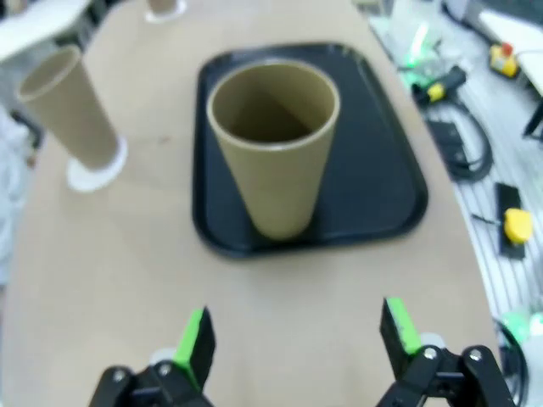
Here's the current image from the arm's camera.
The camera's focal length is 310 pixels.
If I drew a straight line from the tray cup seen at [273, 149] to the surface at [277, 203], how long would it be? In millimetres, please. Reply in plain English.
The direct distance between the tray cup seen at [273, 149] and the surface at [277, 203] works out to 71 millimetres.
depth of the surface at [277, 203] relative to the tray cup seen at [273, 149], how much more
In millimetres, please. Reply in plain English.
The depth gap between the tray cup seen at [273, 149] and the farther surface at [277, 203] is 65 millimetres.
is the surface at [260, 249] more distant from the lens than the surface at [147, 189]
no
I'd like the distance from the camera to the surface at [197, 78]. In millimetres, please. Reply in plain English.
From the lens, the surface at [197, 78] is about 443 millimetres away.
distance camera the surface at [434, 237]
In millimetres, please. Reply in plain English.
The estimated depth of the surface at [434, 237] from the camera is 311 millimetres.
